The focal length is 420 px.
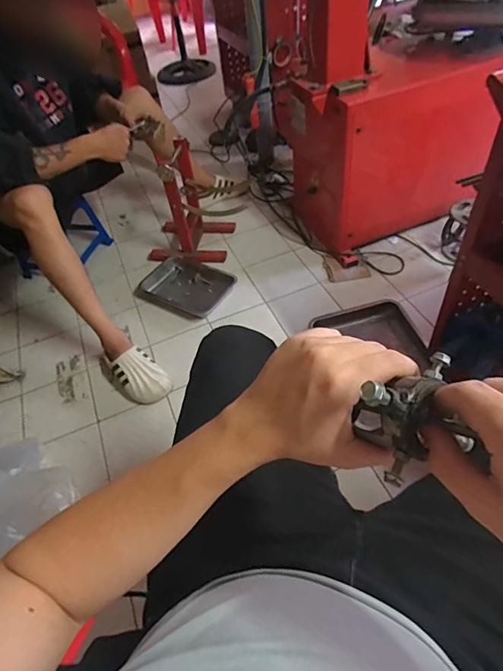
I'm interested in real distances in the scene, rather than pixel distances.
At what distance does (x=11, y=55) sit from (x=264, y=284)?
891 millimetres

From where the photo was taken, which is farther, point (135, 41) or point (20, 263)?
point (135, 41)

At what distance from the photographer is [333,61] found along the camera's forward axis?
105.9 cm

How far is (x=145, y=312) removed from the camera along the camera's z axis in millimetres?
1390

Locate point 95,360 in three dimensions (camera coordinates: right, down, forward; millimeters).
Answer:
(-471, 77, 1271)

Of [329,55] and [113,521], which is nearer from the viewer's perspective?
[113,521]

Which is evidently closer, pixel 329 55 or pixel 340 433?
pixel 340 433

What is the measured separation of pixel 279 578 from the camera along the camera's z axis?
0.350 meters

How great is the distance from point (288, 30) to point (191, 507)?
5.746 feet

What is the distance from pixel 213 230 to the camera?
1.581 meters

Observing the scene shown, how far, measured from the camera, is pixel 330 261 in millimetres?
1445

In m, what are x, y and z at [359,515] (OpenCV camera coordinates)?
(0.112, 0.186, 0.436)

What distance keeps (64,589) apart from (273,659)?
0.153m

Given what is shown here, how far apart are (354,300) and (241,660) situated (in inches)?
44.52

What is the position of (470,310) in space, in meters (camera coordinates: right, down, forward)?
(0.529, -0.061, 1.018)

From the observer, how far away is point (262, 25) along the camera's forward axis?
4.712 ft

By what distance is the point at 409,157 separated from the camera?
145.0cm

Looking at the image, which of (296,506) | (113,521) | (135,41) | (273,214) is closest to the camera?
(113,521)

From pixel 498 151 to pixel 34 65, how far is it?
110.2cm

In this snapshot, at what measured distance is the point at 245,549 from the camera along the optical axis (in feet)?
1.355

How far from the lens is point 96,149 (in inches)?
39.80

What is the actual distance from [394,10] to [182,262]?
3.476 ft

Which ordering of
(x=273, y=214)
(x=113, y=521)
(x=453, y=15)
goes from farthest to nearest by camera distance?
1. (x=273, y=214)
2. (x=453, y=15)
3. (x=113, y=521)
